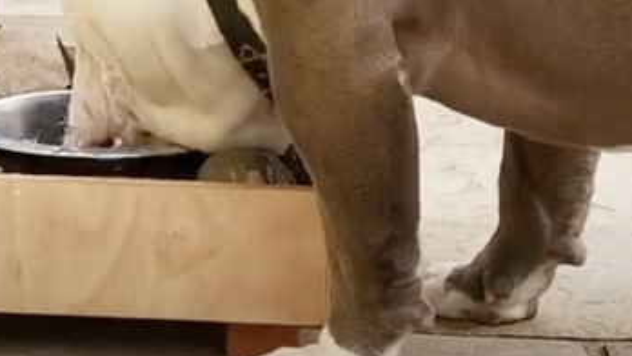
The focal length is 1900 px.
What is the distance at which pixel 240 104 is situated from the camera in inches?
108

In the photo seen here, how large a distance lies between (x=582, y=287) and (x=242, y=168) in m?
0.69

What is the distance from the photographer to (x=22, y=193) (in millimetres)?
2662

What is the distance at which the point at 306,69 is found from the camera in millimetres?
2454

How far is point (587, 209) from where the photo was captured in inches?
121

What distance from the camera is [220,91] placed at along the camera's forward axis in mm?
2736

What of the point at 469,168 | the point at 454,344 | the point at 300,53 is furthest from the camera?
the point at 469,168

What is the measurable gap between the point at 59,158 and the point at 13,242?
0.69 ft

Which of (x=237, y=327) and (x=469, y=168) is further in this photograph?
(x=469, y=168)

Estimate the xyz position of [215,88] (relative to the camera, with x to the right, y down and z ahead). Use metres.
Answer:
(-0.14, -0.13, 2.73)

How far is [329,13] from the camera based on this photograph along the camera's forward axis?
7.93 feet

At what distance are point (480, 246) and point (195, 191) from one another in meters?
0.84

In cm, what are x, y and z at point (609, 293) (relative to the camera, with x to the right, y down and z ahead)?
(48, 19, 315)

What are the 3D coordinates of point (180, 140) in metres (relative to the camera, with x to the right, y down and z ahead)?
(-0.20, -0.06, 2.81)

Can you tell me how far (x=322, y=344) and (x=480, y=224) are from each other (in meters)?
0.93

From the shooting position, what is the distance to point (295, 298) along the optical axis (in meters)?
2.72

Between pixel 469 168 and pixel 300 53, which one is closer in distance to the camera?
pixel 300 53

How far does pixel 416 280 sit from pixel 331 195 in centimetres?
17

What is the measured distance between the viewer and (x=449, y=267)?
10.2 ft

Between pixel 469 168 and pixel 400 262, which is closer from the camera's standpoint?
pixel 400 262

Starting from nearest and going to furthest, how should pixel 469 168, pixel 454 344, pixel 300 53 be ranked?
pixel 300 53 → pixel 454 344 → pixel 469 168

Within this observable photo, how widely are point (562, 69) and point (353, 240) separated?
35cm

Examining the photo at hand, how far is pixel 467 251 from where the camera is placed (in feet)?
10.9
